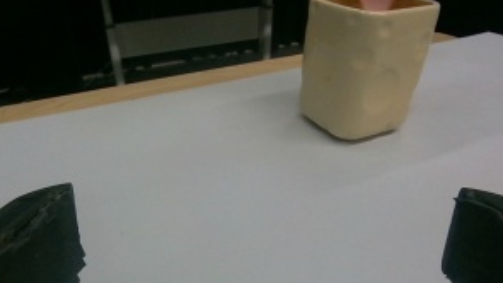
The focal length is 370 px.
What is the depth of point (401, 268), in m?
0.22
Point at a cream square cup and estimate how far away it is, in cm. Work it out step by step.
Pixel: (365, 45)
Opposite edges: (359, 138), (373, 13)
Size in pixels = √((373 - 359)² + (138 - 13)²) = 126 px
Actual size ≈ 10.3 cm
Depth = focal length × actual size / size in pixels = 370 × 10.3 / 126 = 30.2 cm
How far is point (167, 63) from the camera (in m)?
1.83
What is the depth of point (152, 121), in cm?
37.5
